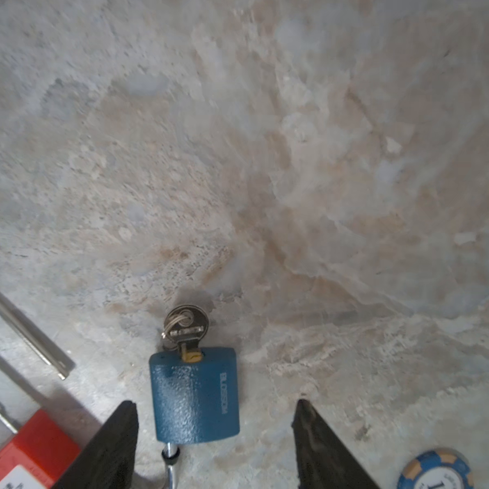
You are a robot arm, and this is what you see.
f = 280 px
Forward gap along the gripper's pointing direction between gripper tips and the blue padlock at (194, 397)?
0.018 meters
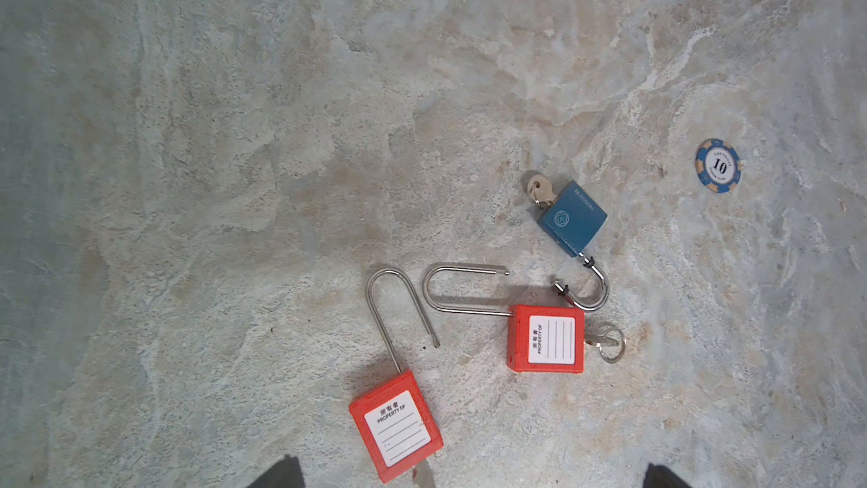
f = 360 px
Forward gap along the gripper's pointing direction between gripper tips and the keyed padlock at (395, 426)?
0.084 meters
